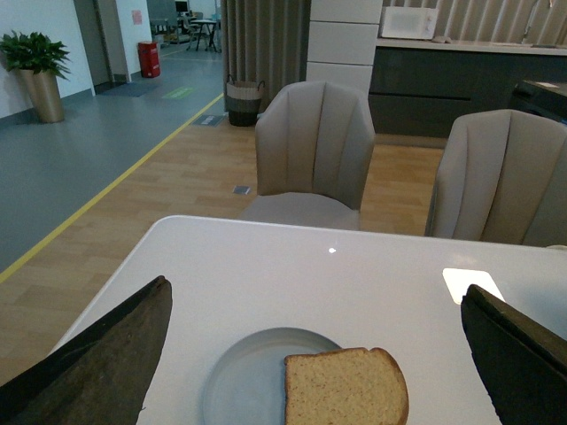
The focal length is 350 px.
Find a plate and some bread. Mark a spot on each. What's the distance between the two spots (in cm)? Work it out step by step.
Plate: pixel (244, 391), depth ≈ 43.9 cm
Bread: pixel (349, 385), depth ≈ 41.1 cm
Gap in the image plane ≈ 12.7 cm
Depth gap = 43.9 − 41.1 = 2.8 cm
Distance = √(gap in the image plane² + depth gap²) = √(12.7² + 2.8²) = 13.0 cm
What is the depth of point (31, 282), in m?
1.621
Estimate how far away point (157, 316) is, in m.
0.089
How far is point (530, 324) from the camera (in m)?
0.081
